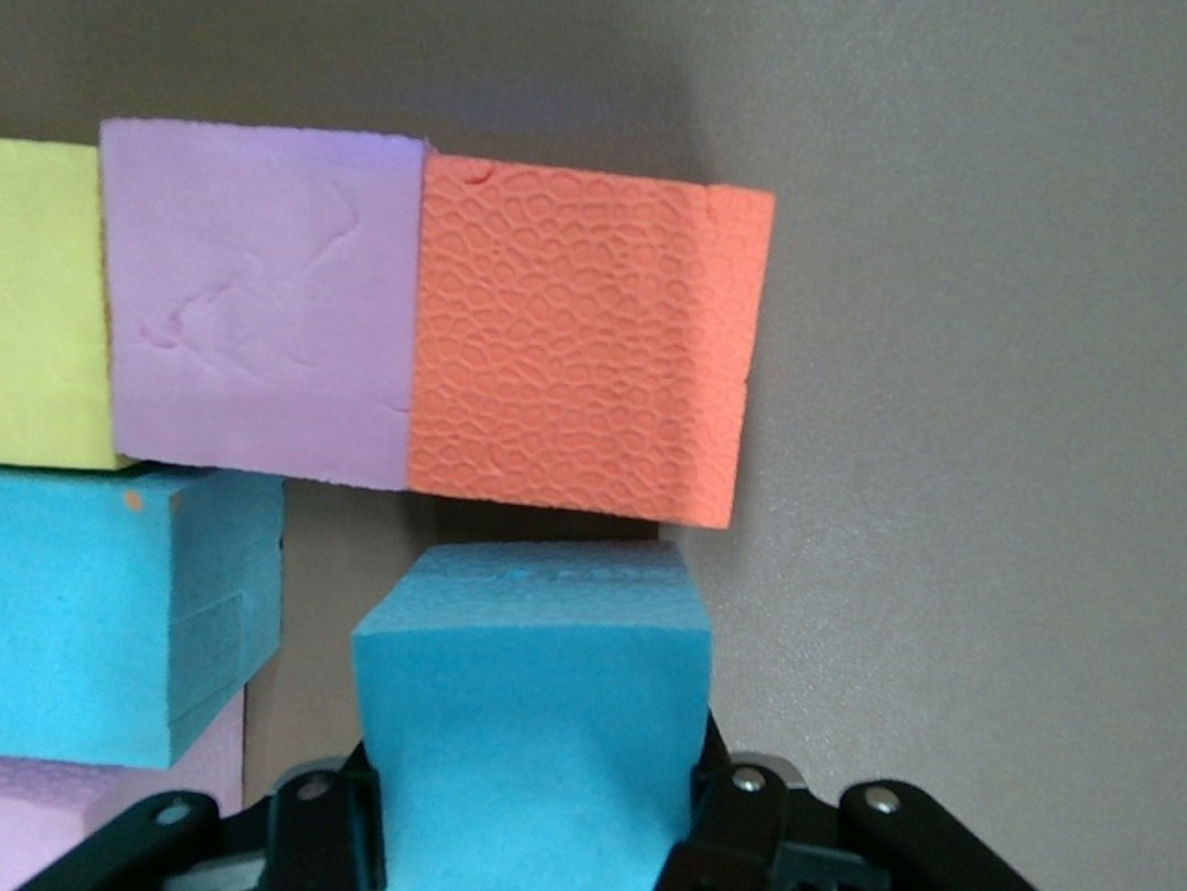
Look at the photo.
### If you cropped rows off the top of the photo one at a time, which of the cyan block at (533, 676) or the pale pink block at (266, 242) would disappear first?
the pale pink block

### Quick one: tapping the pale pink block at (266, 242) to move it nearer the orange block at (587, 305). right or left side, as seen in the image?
left

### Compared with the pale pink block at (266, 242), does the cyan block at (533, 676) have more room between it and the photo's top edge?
yes

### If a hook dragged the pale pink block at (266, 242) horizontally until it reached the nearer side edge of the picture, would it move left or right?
left

